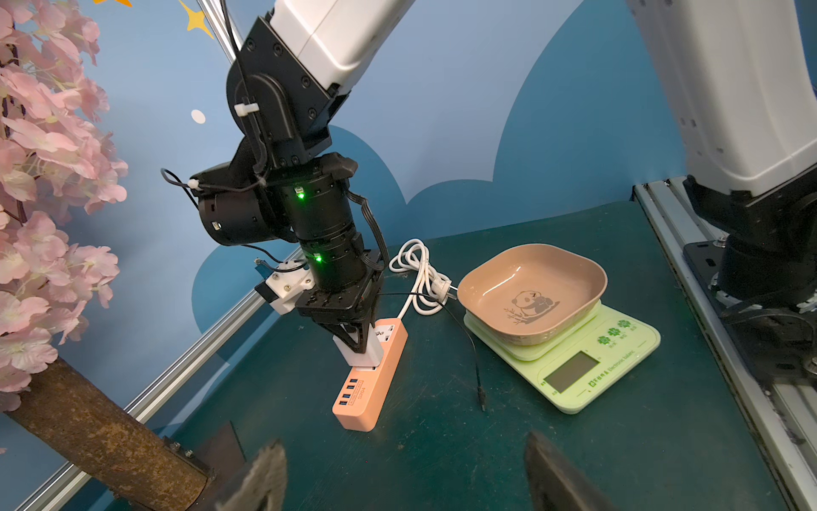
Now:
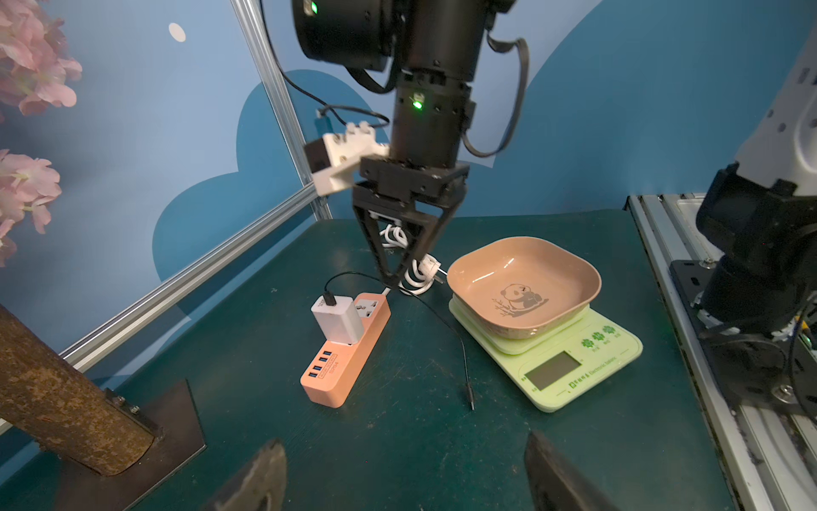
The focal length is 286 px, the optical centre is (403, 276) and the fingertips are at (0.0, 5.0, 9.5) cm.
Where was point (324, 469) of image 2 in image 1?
[362, 492]
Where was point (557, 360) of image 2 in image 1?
[575, 360]
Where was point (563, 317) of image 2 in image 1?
[573, 317]
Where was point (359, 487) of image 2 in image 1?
[396, 506]
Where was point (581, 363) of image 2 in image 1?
[599, 361]
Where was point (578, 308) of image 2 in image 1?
[588, 307]
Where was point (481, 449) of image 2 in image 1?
[509, 458]
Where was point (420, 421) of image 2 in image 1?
[447, 436]
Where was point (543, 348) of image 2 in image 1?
[559, 350]
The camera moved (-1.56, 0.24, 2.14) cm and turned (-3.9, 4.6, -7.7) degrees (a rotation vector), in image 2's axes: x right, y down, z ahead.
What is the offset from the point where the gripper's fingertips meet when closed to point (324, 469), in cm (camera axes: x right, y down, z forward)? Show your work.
Same point in image 1: (362, 492)
Lens distortion: small, but non-square pixels can throw off triangulation
Depth by eye ~ 27.1 cm
Right of the camera ~ -7.4 cm
Down from the camera ~ 17.0 cm
Offset = (right, down, depth) - fingertips = (-7.4, 17.0, 27.1) - (0.0, 5.0, 9.5) = (-7.4, 12.0, 17.6) cm
Between the fingers? no
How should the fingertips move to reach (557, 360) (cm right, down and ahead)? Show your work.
Same point in image 1: (575, 360)
Lens distortion: small
Corrected for the turn = (575, 360) rotated by (3.9, -4.6, 7.7) degrees = (532, 356)
Shift in x = 532 - 557 = -25 px
Pixels from centre = 532 - 403 = 129 px
Depth = (focal length * move right - pixels from centre * move ahead) / shift = (286 * (-1.56) - 129 * 2.14) / (-25) = (-446.16 - 276.06) / (-25) = -722.22 / (-25) = 28.9 cm
Right of the camera ~ 15.6 cm
Down from the camera ~ 7.8 cm
Offset = (right, down, depth) - fingertips = (15.6, 7.8, 28.9) - (0.0, 5.0, 9.5) = (15.6, 2.8, 19.4) cm
Between the fingers? no
